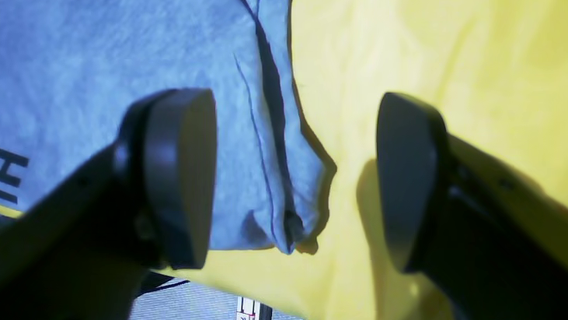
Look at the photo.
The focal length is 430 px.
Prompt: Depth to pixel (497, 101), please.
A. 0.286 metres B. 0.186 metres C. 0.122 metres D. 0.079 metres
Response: B

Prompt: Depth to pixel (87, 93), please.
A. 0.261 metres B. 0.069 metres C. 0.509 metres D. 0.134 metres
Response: A

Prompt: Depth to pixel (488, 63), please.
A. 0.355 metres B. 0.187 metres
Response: B

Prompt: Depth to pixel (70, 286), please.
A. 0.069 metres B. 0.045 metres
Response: A

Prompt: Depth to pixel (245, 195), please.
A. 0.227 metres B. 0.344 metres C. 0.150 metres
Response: A

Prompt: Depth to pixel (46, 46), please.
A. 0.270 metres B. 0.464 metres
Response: A

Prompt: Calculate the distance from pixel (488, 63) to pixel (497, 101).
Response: 0.018 metres

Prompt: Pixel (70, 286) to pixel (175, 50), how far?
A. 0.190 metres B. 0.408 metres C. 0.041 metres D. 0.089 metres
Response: A

